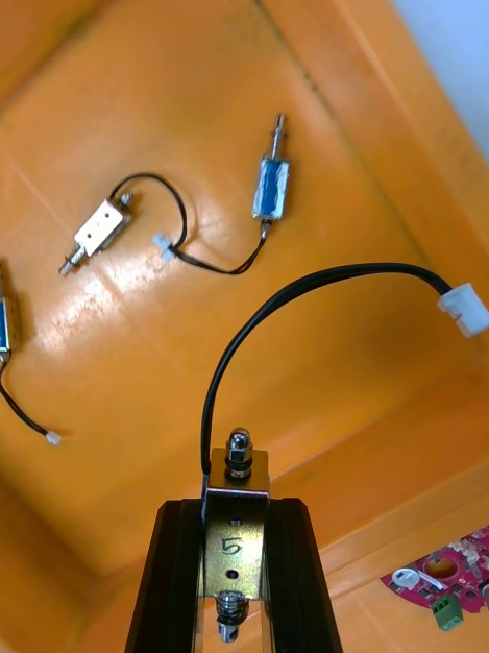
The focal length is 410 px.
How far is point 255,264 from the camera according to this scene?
0.227 meters

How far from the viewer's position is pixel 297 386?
0.804ft

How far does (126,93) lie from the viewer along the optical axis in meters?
0.208

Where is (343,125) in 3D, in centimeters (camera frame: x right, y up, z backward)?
(5.0, 10.2, -20.6)

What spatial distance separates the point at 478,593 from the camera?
0.268 metres

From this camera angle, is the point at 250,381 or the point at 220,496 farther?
the point at 250,381

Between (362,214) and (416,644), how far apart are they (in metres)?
0.297

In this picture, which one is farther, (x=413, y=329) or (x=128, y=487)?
(x=128, y=487)

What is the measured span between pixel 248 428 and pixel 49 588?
0.552 ft

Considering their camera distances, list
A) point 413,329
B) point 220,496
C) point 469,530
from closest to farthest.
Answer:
1. point 220,496
2. point 469,530
3. point 413,329

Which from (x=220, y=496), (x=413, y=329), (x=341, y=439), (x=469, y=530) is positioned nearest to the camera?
(x=220, y=496)

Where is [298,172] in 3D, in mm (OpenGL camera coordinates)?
(28, 81, -213)

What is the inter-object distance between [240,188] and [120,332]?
10.9cm

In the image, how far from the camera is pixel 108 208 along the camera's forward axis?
21.0 cm

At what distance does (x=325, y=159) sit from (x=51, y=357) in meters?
0.197

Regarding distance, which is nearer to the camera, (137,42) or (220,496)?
(220,496)

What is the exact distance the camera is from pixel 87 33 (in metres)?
0.202

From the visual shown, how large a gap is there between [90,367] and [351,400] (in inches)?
6.29

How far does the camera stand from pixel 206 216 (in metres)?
0.222

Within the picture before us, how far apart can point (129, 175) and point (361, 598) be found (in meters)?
0.311

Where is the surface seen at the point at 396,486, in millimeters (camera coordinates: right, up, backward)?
(73, -77, -200)

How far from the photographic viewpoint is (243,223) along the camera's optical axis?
0.222 metres

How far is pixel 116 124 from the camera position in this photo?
21.3cm
